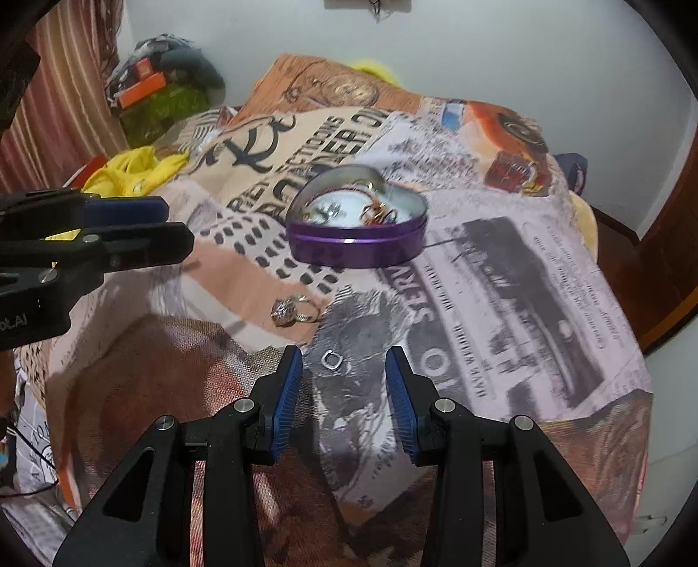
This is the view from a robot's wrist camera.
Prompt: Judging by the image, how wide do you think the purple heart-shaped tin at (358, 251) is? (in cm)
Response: 9.8 cm

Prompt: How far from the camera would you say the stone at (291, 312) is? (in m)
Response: 0.161 m

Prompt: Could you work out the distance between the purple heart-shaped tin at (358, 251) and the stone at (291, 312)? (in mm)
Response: 58 mm

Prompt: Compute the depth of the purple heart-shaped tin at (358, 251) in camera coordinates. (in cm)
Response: 17.5 cm

